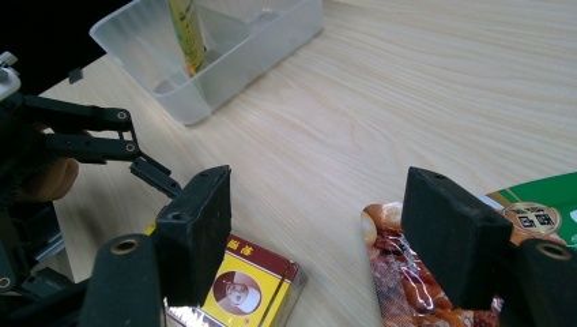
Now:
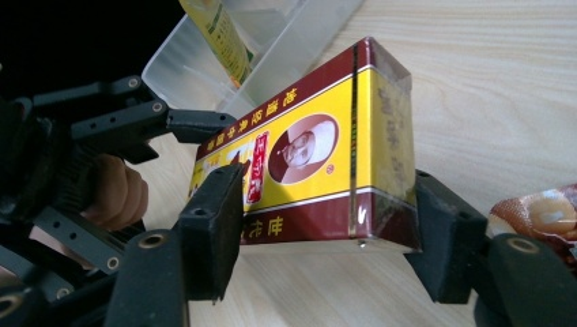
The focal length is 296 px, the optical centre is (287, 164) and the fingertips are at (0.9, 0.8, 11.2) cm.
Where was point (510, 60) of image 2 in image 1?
[398, 117]
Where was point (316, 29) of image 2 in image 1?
[270, 48]
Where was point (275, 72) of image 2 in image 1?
[227, 73]
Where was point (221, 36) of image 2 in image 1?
[189, 25]
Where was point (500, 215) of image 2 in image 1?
[368, 213]
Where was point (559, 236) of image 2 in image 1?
[396, 229]
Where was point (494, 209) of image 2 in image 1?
[366, 209]
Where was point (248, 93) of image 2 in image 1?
[200, 83]
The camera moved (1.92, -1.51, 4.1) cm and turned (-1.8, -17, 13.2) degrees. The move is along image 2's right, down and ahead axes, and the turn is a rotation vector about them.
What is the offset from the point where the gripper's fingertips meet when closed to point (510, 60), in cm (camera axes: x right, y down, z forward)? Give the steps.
Match in image 1: (398, 117)
Lens distortion: small, but there's too little parallax to triangulate reliably
Depth ≈ 16.9 cm
Right of the camera ≈ 12.9 cm
Down from the camera ≈ -6.0 cm
Offset = (right, down, depth) − fingertips = (12.9, -6.0, 16.9) − (0.9, 0.8, 11.2) = (12.0, -6.8, 5.7) cm
Is that point where the fingertips would close? no
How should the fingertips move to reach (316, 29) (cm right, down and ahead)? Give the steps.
Match in image 1: (270, 48)
Lens distortion: small
Corrected for the turn = (270, 48) rotated by (1.8, 17, -13.2) degrees = (330, 32)
Shift in x = 330 − 316 = 14 px
Pixels from centre = 330 − 287 = 43 px
Depth = (focal length × move right − pixels from centre × move ahead) / shift = (296 × 1.92 − 43 × 4.1) / 14 = (568.32 − 176.3) / 14 = 392.02 / 14 = 28.0 cm
Right of the camera = (x − centre x) × depth / focal length = (316 − 287) × 28.0 / 296 = 2.7 cm
Down from the camera = (y − centre y) × depth / focal length = (29 − 164) × 28.0 / 296 = -12.8 cm
Offset = (right, down, depth) − fingertips = (2.7, -12.8, 28.0) − (0.9, 0.8, 11.2) = (1.8, -13.6, 16.8) cm
Is that point where the fingertips would close? no
